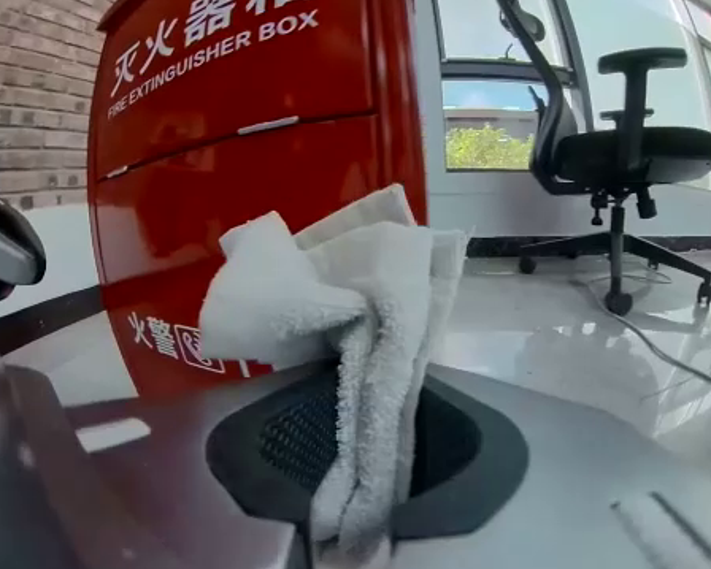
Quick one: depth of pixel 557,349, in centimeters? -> Approx. 35.7 cm
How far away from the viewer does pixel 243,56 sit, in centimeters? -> Approx. 9.5 cm
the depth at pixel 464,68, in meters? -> Approx. 0.934 m
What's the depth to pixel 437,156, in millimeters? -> Approx. 900 mm
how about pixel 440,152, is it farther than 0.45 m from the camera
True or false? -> True
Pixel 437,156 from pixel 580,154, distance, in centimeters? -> Approx. 58.7 cm
